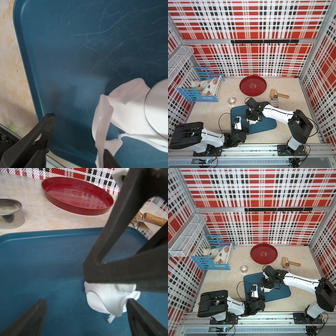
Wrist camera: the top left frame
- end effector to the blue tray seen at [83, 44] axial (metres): 0.092
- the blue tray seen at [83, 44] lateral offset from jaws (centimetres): right by 1.5
